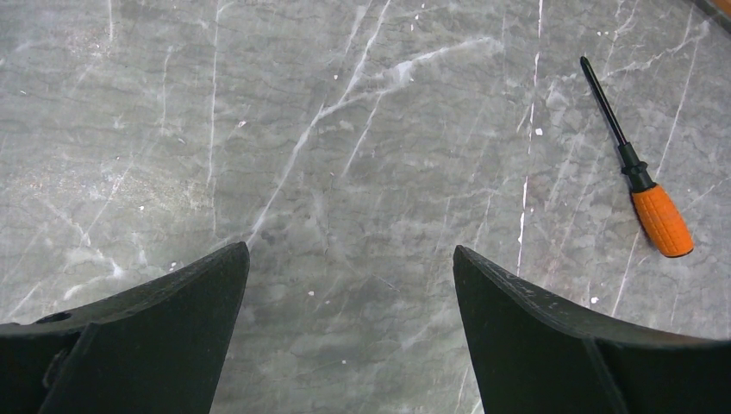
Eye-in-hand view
How big is the gap between the gripper tips and the screwdriver?
(A) 30 centimeters
(B) 59 centimeters
A

